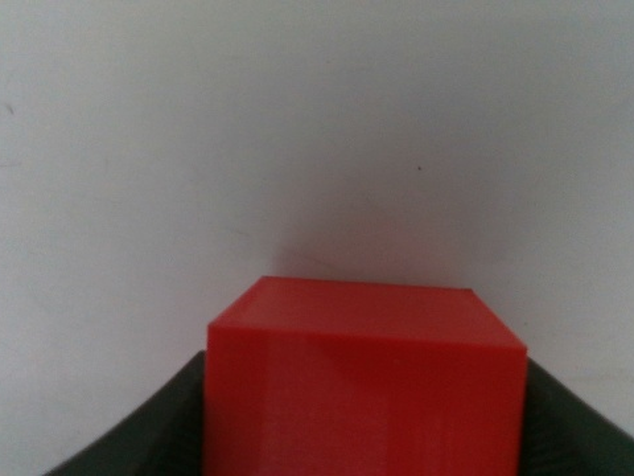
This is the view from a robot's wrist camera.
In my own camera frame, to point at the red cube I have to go up.
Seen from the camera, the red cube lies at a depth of 92mm.
